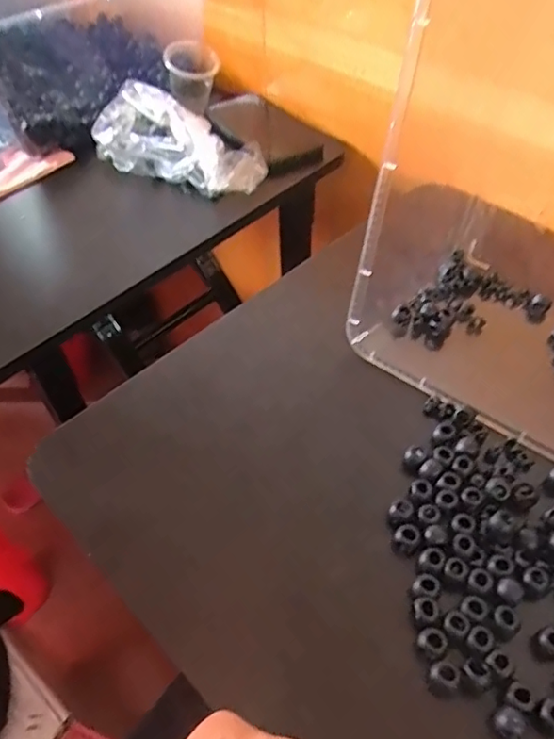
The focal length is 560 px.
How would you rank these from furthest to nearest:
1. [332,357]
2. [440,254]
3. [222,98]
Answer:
[222,98] → [440,254] → [332,357]

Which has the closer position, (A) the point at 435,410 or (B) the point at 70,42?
(A) the point at 435,410

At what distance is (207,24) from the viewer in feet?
2.239

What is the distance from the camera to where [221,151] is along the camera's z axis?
58.9 cm

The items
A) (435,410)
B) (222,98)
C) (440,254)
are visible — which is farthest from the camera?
(222,98)

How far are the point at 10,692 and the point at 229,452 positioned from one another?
361 mm

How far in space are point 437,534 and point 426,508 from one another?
0.060 feet

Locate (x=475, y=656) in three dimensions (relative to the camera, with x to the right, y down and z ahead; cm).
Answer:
(10.3, 14.9, 29.2)

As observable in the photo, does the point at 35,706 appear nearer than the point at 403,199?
No

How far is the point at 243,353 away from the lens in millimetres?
443

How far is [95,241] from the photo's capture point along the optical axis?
2.159 feet

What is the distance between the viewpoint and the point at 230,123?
29.29 inches

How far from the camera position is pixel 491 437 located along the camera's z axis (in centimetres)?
38.8

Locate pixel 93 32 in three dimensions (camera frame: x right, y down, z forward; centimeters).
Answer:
(-26.1, -48.0, 79.8)

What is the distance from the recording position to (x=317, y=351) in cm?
45.5

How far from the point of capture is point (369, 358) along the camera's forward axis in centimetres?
43.6

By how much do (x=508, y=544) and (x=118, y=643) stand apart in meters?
0.823

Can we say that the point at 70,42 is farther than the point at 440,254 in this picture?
Yes

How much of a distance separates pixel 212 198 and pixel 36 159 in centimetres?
23.5

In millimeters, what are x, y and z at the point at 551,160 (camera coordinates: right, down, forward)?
(240, -182, 490)

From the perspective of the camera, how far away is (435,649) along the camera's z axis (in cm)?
29.6

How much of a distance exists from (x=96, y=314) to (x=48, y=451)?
0.494 ft

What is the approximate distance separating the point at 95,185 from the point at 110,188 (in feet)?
0.063
